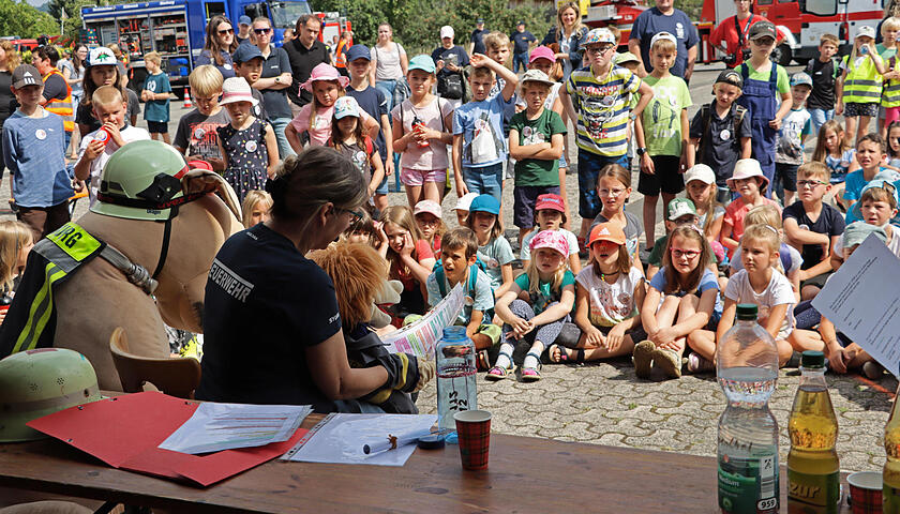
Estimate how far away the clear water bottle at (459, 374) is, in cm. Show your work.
Endpoints: (451, 325), (455, 429)
True size ~ 30.6 cm
Size in the image = sqrt((455 - 451)**2 + (429 - 325)**2) = 104 px
Focal length ~ 890 px
Depth = focal length * true size / size in the image = 890 * 30.6 / 104 = 261.9 cm
